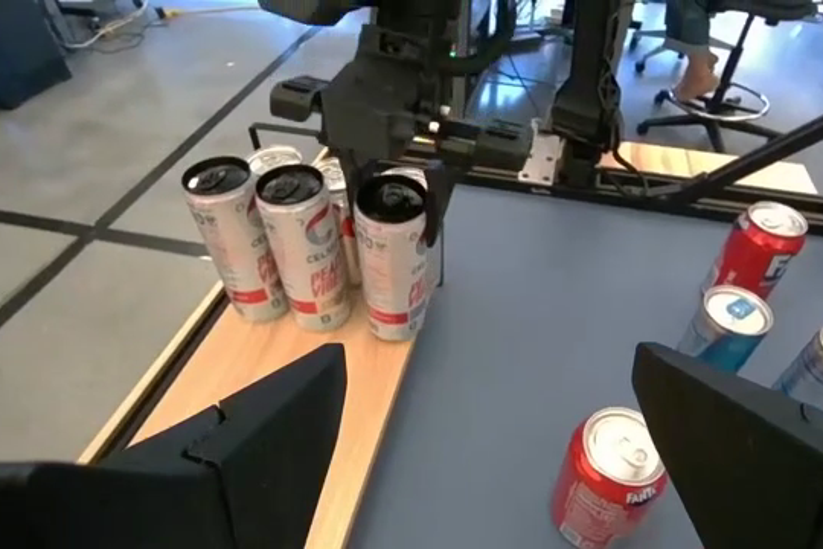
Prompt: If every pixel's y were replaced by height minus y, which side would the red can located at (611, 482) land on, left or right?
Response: Right.

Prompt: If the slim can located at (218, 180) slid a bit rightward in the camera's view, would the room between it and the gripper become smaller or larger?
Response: Smaller.

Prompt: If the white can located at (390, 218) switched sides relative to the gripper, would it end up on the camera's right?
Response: Yes.

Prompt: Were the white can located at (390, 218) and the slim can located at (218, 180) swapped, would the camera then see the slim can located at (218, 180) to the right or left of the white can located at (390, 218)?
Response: Right.

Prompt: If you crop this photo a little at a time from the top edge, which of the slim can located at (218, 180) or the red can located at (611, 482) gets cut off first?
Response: The slim can.

